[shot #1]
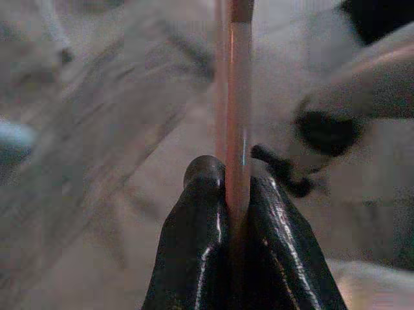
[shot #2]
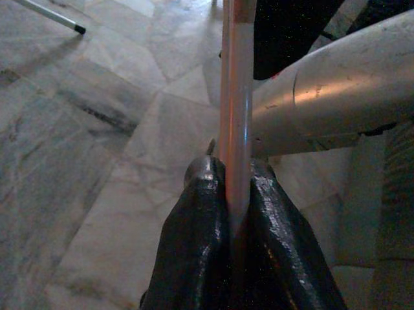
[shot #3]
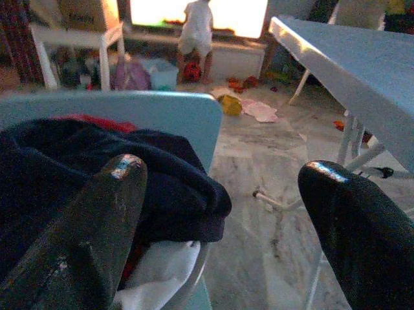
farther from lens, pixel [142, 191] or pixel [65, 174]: pixel [65, 174]
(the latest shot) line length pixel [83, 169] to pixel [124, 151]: 47 millimetres
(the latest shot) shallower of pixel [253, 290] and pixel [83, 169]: pixel [83, 169]
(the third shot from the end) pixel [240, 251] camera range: 65 millimetres
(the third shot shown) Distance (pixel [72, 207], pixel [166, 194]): 192 millimetres
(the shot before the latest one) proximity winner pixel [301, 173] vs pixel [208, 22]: pixel [301, 173]
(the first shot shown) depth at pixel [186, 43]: 772 millimetres
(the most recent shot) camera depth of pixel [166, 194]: 256 millimetres
